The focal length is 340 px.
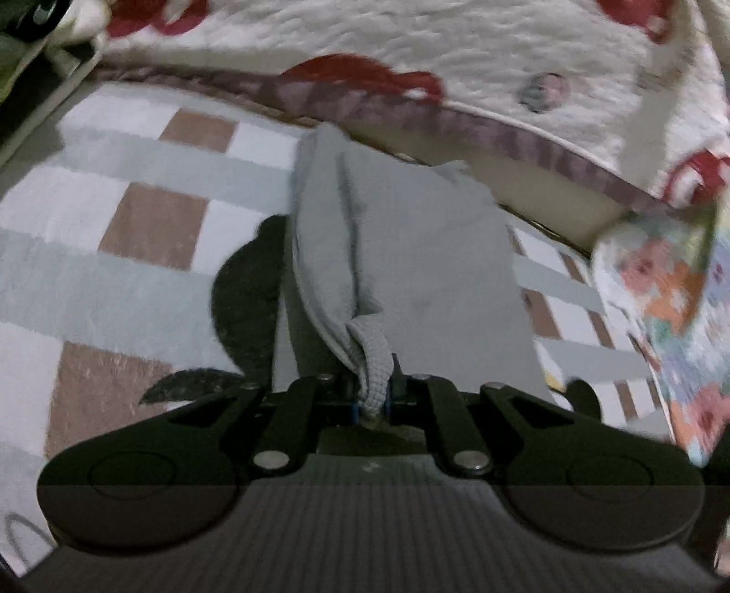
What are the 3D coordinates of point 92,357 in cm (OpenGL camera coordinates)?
(-14.7, -4.1, -13.3)

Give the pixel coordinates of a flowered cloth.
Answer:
(666, 292)

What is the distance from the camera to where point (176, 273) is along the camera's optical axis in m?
0.189

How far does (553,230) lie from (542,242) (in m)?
0.085

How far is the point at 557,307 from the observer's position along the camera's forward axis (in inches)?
16.48

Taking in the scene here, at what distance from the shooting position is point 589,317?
469mm

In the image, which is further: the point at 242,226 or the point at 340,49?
the point at 340,49

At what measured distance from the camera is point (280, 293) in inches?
8.63

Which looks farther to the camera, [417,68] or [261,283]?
[417,68]

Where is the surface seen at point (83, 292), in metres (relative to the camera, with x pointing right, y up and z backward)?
(-0.168, -0.006, -0.147)

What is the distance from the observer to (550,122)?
15.50 inches

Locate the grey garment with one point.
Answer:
(411, 256)

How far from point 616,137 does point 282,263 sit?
53.4 centimetres

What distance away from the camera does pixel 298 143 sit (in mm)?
334

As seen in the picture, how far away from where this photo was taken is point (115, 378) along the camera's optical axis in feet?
0.444

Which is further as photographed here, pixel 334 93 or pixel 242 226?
pixel 334 93

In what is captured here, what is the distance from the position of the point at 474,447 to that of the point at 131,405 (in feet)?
0.530

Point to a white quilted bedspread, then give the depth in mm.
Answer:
(456,50), 317 mm

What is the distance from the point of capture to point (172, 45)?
260 millimetres

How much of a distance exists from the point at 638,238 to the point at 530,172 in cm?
35.9
